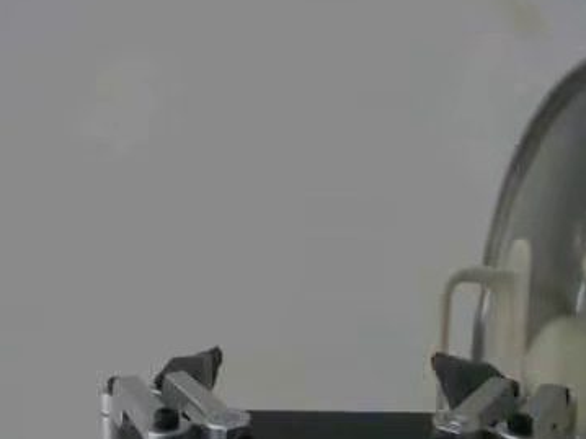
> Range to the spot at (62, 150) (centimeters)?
63.6 centimeters
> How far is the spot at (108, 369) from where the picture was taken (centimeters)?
60.3 centimeters
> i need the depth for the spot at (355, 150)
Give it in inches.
23.7 inches
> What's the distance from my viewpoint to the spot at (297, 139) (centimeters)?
61.0 centimeters
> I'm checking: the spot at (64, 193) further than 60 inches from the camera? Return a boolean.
False
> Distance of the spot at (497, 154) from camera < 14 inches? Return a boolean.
False
